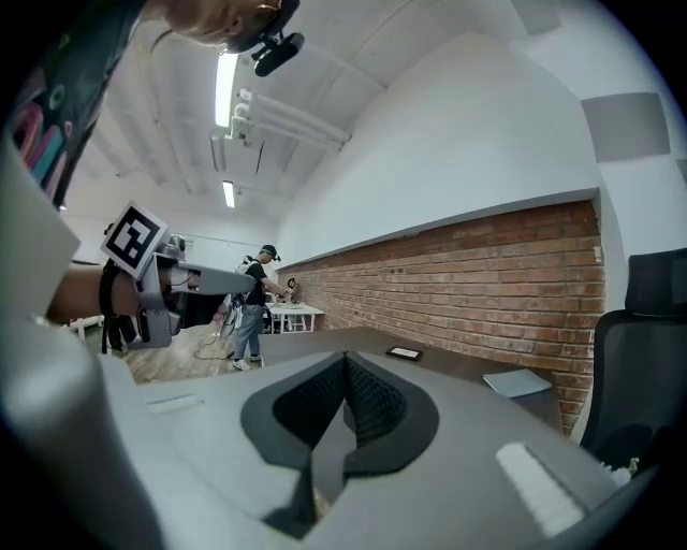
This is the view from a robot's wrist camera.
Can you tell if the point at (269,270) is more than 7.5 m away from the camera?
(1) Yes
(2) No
2
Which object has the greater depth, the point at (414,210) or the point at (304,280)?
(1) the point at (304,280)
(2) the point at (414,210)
1
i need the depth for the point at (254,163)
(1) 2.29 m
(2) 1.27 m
1
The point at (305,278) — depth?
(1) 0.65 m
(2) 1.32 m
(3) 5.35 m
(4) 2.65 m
4
